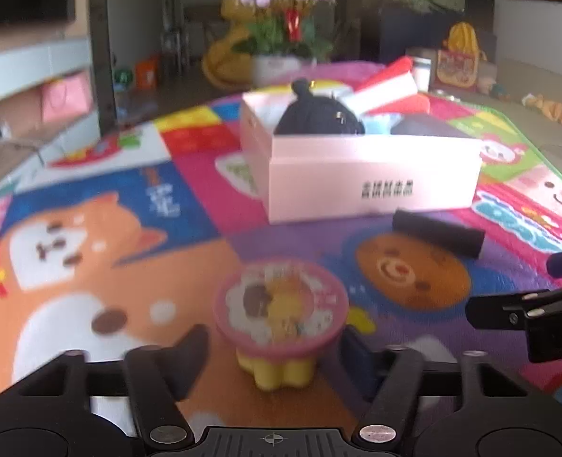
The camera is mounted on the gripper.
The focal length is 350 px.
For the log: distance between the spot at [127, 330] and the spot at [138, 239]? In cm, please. 9.5 cm
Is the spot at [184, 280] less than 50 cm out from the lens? yes
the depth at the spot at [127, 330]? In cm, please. 17.9 cm
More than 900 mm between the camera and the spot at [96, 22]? yes
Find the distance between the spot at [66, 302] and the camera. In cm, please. 19.4 cm
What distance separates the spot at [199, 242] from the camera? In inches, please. 10.1 in
